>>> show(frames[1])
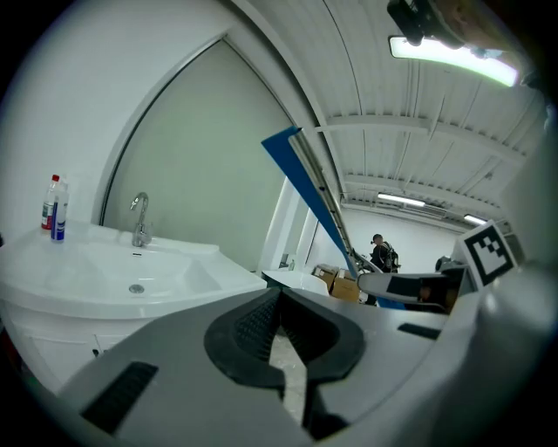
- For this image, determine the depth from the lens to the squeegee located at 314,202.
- 0.09m.
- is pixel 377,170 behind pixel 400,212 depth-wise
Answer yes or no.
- No.
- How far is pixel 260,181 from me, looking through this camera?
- 1.39m.
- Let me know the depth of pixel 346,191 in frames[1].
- 3.73m.
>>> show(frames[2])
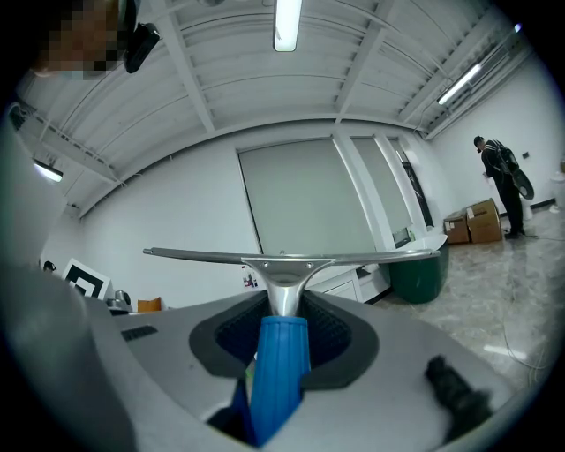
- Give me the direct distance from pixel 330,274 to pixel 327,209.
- 1.05m.
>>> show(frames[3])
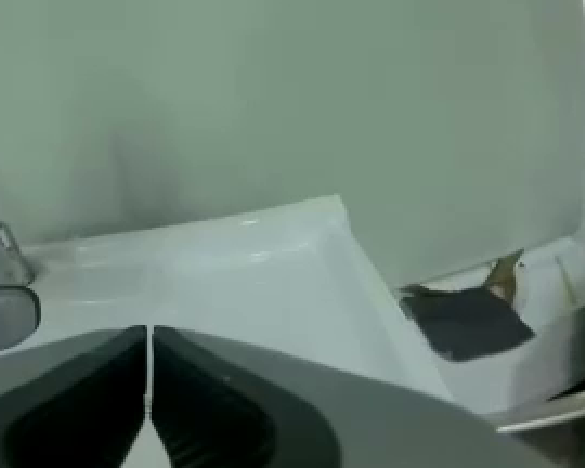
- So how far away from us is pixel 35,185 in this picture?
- 0.57m.
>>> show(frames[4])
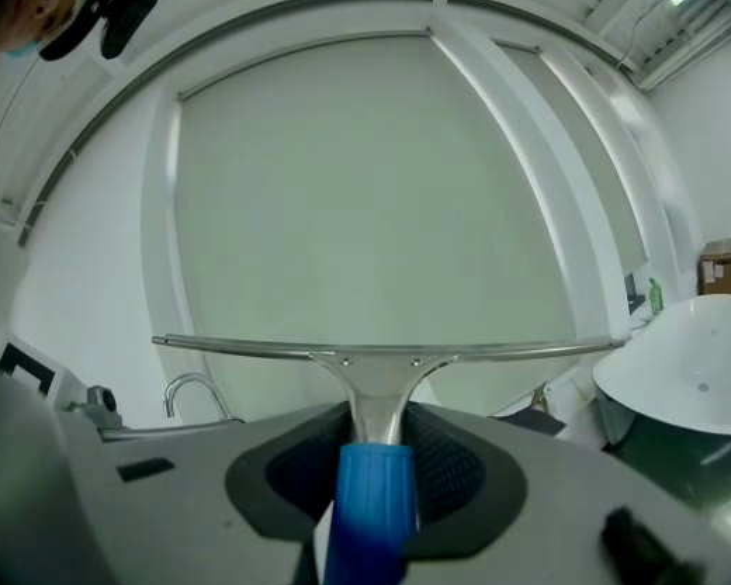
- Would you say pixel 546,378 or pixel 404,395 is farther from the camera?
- Pixel 546,378.
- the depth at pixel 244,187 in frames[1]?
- 1.25m.
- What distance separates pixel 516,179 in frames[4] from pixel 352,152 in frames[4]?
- 0.73m.
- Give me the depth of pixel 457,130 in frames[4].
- 0.77m.
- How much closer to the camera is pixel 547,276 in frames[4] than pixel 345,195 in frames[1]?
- 3.20m.
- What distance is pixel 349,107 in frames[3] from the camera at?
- 0.65m.
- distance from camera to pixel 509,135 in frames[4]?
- 0.76m.
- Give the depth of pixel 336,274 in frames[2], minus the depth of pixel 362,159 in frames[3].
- 0.24m.
